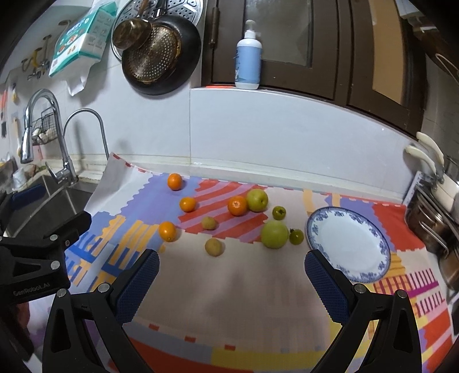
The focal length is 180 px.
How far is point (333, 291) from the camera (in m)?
0.07
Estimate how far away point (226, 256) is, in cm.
28.0
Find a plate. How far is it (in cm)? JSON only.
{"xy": [354, 246], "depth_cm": 29.5}
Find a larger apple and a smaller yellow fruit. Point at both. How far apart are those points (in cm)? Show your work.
Larger apple: at (257, 197), depth ~ 35.8 cm
Smaller yellow fruit: at (214, 248), depth ~ 27.3 cm
Offset across the image ~ 11.3 cm
Depth offset = 35.8 - 27.3 = 8.5 cm
Distance = sqrt(offset across the image**2 + depth offset**2) = sqrt(11.3**2 + 8.5**2) = 14.1 cm
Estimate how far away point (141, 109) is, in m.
0.40
